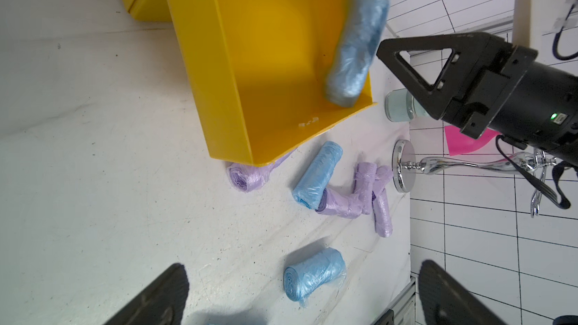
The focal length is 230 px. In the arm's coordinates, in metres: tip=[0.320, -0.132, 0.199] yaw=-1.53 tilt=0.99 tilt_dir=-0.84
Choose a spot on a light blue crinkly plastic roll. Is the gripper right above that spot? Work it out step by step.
Light blue crinkly plastic roll: at (355, 47)
Spot straight below the gripper: (144, 210)
Error right in the image ≈ 0.138 m
Error up in the image ≈ 0.148 m
Image right, in the arm's axes = (cos(yaw), sin(yaw)) = (cos(-1.53), sin(-1.53)) = (0.041, -0.999)
Image up, in the arm's axes = (-sin(yaw), cos(yaw)) = (0.999, 0.041)
Move = error right * image right + error up * image up = 0.138 * (0.041, -0.999) + 0.148 * (0.999, 0.041) = (0.154, -0.132) m
New position = tip + move = (0.320, -0.132) + (0.154, -0.132) = (0.474, -0.264) m
Length of the move = sqrt(0.154^2 + (-0.132)^2) = 0.203 m
Lined up (within 0.02 m)? 0.203 >= 0.02, so no
